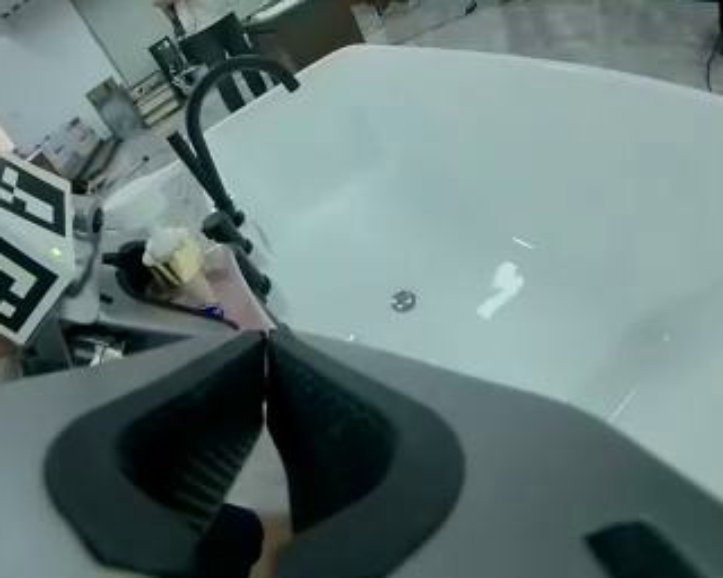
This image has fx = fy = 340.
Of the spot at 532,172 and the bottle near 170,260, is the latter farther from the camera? no
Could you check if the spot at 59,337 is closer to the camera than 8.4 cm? no
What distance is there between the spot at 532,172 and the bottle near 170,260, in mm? 813 mm
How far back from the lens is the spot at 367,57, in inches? 38.8 in
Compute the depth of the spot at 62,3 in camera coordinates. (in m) 2.214 m
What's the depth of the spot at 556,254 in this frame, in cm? 83.4 cm
